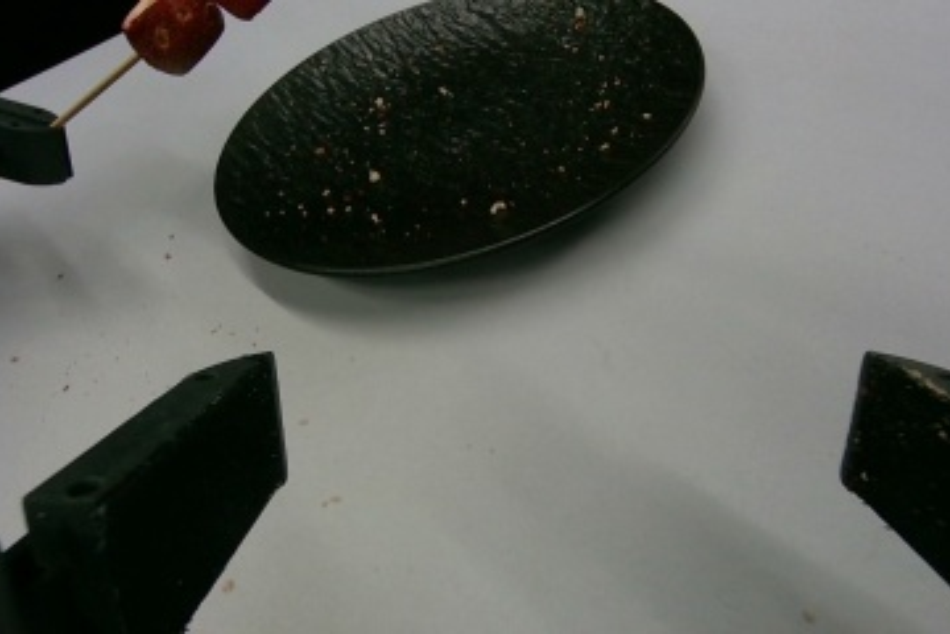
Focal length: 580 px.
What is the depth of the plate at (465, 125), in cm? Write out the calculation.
True size ≈ 19.6 cm
Edge pixels: (217, 196), (701, 57)
Size in pixels = sqrt((701 - 217)^2 + (196 - 57)^2) = 504 px
Distance from the camera = focal length * true size / size in pixels = 580 * 19.6 / 504 = 22.6 cm
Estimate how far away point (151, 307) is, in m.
0.230
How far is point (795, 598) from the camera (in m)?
0.121
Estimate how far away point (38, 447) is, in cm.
19.6
